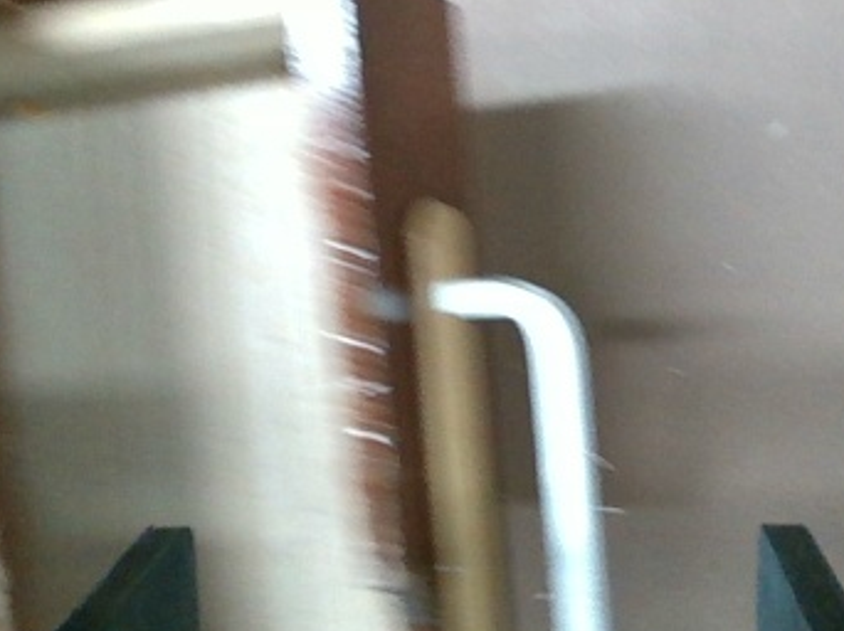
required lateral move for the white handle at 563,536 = right
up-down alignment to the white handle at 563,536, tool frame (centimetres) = down by 2.9
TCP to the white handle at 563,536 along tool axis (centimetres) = 7.4
